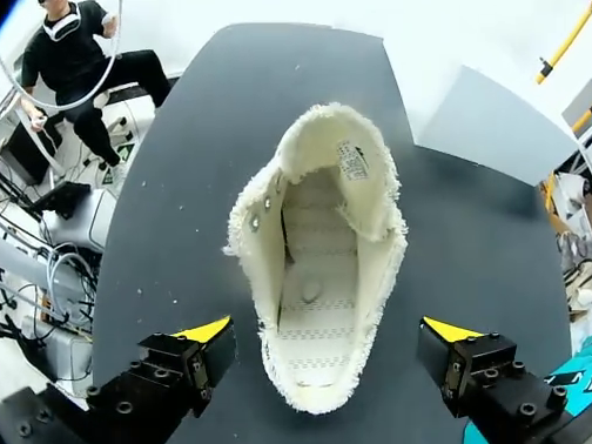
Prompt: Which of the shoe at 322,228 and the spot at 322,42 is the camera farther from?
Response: the spot at 322,42

